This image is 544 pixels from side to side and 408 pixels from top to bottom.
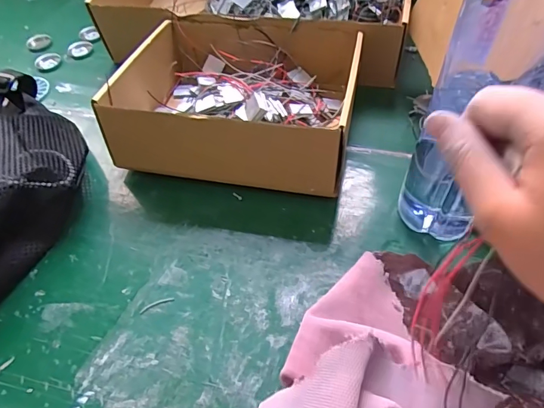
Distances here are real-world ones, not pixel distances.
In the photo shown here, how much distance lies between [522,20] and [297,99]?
0.689 ft

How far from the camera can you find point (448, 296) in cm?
29.5

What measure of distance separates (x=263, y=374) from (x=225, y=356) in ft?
0.095

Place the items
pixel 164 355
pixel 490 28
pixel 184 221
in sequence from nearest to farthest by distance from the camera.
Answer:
pixel 490 28 → pixel 164 355 → pixel 184 221

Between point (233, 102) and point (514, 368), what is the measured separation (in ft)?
1.013

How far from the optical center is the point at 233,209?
364 mm

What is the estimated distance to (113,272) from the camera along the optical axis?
33.5 centimetres

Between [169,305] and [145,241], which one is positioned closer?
[169,305]

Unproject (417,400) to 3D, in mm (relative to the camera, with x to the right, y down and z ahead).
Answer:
(68, 92, 199)

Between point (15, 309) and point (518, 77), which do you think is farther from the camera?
point (15, 309)

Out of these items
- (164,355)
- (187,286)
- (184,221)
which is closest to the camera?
(164,355)

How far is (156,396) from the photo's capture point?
0.277m

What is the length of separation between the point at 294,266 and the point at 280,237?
0.096 ft

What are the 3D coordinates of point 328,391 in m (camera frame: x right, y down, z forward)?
(0.025, 0.084, 0.189)

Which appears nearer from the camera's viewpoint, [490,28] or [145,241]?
[490,28]

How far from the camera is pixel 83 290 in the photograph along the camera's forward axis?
0.327 metres

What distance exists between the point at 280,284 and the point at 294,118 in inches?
6.34

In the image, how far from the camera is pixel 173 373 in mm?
286

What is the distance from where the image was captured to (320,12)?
50.3cm

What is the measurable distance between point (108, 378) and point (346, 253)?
193 mm

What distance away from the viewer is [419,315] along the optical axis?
0.294 meters

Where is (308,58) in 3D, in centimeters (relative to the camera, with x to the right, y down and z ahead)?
(3.8, -15.2, 44.0)

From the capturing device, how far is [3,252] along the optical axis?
32.9 centimetres
